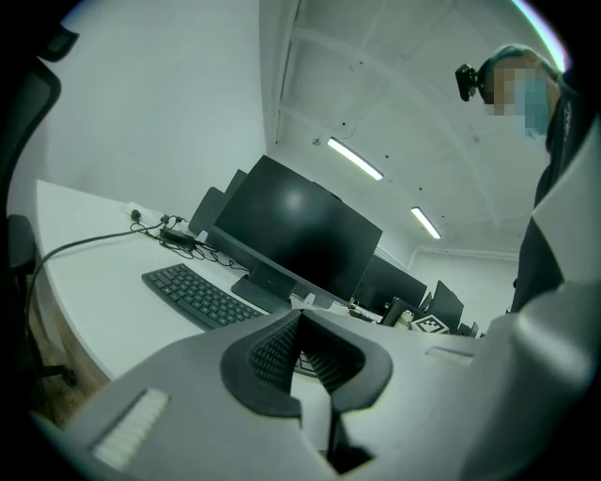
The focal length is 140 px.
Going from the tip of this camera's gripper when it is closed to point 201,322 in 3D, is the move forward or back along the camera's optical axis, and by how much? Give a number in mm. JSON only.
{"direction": "forward", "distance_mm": 79}

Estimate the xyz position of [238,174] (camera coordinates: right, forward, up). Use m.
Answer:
(-0.356, 0.727, 0.372)

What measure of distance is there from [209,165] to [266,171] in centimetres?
161.4

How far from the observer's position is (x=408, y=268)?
377.1cm

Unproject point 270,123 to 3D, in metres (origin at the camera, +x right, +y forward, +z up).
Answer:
(-0.623, 2.455, 2.438)

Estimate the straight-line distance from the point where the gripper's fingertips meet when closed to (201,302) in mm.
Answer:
240

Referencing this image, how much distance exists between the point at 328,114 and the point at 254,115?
4.688 ft

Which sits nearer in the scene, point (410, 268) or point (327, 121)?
point (327, 121)

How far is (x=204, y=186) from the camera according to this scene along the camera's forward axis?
1.585 meters

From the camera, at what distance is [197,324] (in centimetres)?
18.5

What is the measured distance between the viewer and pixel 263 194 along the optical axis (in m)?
0.445

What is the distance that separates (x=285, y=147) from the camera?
11.102ft

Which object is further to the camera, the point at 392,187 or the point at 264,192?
the point at 392,187

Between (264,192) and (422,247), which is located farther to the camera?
(422,247)

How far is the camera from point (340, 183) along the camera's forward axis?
354.0 cm

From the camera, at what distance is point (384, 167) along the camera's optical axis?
2682mm

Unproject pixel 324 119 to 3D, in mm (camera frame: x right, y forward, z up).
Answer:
(484, 2365, 2447)

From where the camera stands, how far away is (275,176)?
0.458 metres

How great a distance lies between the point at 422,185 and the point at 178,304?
3.889 m

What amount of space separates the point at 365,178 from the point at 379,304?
3223 millimetres

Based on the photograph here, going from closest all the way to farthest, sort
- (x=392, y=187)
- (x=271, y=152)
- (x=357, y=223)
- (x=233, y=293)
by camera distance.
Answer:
1. (x=233, y=293)
2. (x=357, y=223)
3. (x=392, y=187)
4. (x=271, y=152)

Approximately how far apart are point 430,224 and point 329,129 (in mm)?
3043

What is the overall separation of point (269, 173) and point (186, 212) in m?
1.639

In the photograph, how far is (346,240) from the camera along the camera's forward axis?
1.567ft

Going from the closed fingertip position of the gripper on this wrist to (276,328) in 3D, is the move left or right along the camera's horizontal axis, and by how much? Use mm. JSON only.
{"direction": "left", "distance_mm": 22}

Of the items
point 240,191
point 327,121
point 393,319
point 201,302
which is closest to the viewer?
point 201,302

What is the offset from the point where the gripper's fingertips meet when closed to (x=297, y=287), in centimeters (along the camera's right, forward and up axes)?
(-2.4, 53.4, -16.9)
